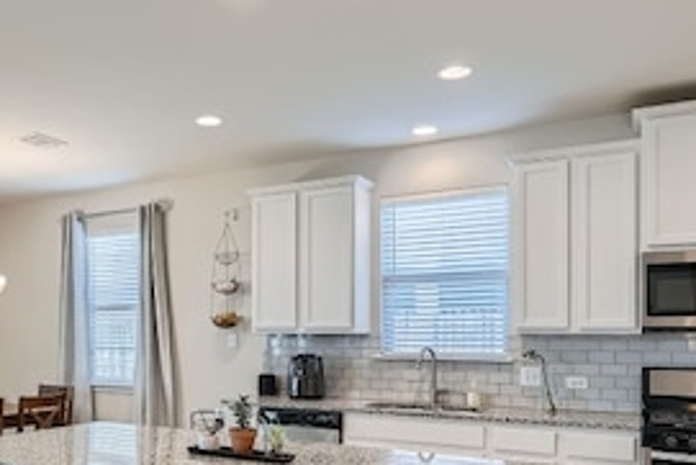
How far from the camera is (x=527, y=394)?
15.4ft

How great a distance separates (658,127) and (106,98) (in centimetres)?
297

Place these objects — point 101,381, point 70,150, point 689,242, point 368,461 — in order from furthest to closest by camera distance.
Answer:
point 101,381, point 70,150, point 689,242, point 368,461

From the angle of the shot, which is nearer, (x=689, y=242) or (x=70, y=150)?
(x=689, y=242)

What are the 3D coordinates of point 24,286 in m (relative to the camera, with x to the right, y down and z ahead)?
(-3.21, 0.52, 6.75)

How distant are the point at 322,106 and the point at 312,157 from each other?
1162mm

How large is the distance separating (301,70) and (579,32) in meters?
1.25

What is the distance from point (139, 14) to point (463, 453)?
115 inches

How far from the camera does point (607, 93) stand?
14.2ft

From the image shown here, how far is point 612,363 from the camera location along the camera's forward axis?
4538 millimetres

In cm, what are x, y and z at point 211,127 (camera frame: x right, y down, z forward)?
(-89, -65, 466)

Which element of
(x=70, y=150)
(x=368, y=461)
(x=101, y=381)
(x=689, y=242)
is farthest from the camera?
(x=101, y=381)

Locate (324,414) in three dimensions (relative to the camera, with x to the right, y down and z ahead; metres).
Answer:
(-0.17, 1.20, 4.64)

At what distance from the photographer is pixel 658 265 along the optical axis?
4.22m

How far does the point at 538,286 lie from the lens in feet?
14.8

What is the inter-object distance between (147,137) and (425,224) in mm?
1973

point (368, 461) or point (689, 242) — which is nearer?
point (368, 461)

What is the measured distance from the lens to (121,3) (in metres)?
2.94

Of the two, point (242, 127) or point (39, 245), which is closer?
point (242, 127)

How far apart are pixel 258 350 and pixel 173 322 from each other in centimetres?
83

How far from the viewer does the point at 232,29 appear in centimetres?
326

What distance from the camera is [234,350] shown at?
5.64 m

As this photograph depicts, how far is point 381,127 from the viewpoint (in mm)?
4804
